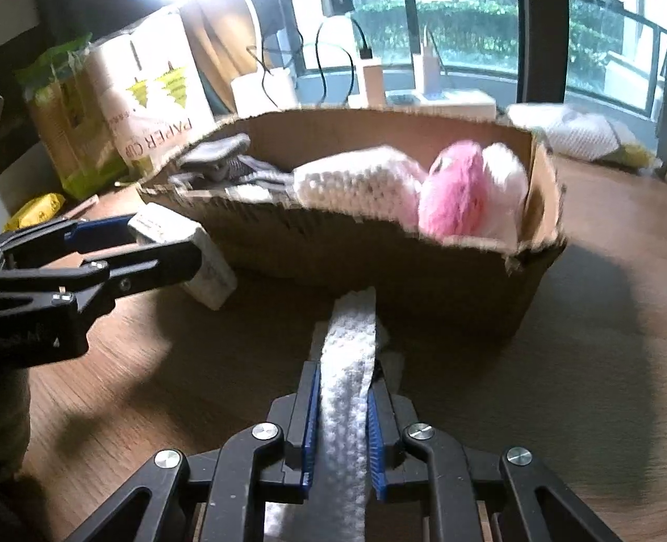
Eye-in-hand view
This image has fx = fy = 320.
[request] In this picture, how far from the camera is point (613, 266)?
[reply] 161 mm
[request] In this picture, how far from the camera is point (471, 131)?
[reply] 190 mm
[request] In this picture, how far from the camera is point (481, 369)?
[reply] 139 mm
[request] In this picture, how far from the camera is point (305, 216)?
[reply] 134 mm
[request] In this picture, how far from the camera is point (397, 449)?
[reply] 71 mm
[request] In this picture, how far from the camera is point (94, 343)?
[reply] 191 mm
